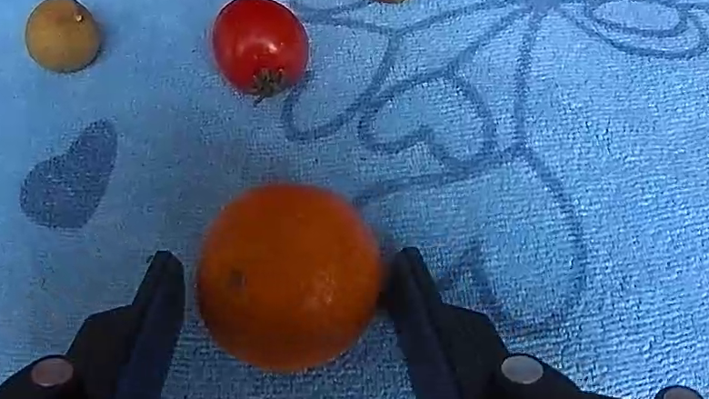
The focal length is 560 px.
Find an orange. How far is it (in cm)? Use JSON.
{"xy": [290, 276], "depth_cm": 9.9}
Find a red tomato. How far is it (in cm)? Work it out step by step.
Position in the image: (261, 44)
Edges: (214, 63), (304, 25)
Span in the image = sqrt((304 - 214)**2 + (63 - 25)**2) = 98 px
Real span ~ 2.7 cm
Distance from the camera = focal length * real span / span in the image = 560 * 2.7 / 98 = 15.4 cm
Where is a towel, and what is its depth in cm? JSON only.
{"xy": [611, 113], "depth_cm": 14.0}
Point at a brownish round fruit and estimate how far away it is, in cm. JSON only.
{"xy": [63, 35], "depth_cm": 17.5}
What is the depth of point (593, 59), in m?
0.153
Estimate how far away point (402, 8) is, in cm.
17.9
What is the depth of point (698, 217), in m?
0.116
